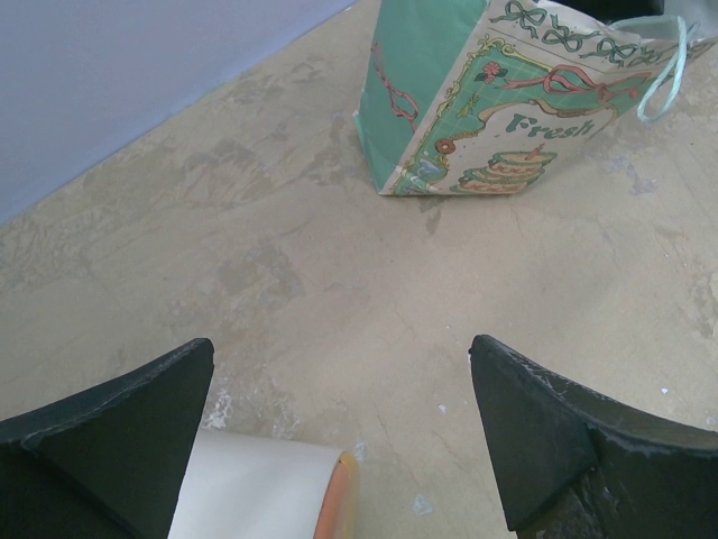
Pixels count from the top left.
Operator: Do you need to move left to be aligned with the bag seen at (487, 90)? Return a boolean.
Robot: False
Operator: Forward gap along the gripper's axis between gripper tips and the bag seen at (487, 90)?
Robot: About 24.1 cm.
